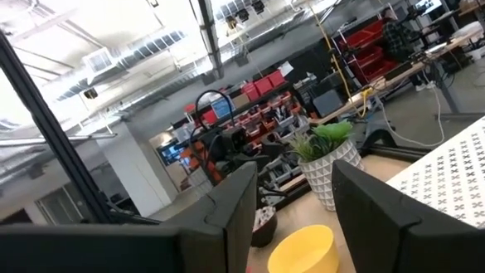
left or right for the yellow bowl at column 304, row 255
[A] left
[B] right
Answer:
B
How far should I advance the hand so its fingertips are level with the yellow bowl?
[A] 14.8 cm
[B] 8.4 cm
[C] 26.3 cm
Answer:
C
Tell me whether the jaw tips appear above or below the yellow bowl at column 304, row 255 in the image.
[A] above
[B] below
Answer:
A
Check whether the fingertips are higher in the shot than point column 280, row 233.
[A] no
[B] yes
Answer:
B
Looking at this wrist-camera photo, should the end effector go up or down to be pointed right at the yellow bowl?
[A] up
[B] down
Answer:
B
